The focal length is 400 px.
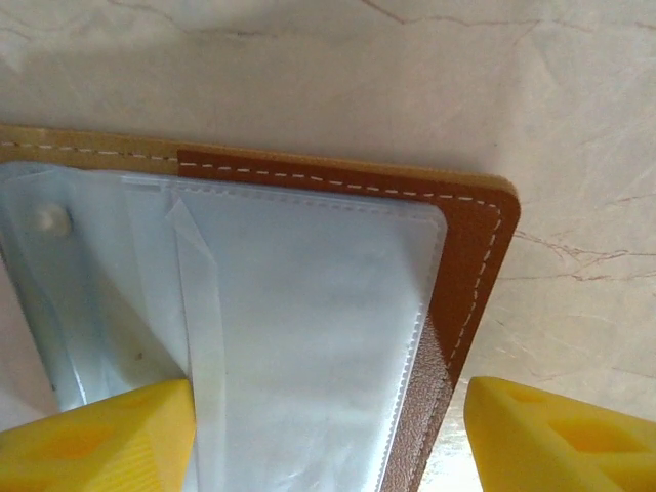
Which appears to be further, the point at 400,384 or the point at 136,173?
the point at 400,384

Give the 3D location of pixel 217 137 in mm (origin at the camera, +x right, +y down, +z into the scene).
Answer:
(-18, -19, 69)

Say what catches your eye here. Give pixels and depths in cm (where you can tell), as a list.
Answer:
- card holder [474,256]: 7.6 cm
- clear pocket [306,298]
- small snap stud [49,218]: 7.2 cm

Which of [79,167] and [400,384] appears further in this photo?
[400,384]

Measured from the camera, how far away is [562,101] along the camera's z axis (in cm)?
6.8

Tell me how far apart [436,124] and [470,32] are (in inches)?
0.58

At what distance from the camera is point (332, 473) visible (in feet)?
0.347

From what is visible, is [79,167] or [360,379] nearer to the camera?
[79,167]

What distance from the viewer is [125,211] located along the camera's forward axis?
71 mm

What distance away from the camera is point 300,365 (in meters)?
0.088

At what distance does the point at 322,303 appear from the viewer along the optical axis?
80 millimetres

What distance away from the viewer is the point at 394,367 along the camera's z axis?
8.9 cm

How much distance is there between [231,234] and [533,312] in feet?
0.222

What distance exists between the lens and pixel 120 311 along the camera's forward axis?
81mm

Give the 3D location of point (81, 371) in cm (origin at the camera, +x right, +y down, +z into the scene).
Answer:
(-5.4, 2.8, 8.9)

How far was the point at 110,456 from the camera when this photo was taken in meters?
0.060

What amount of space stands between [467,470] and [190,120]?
0.391ft
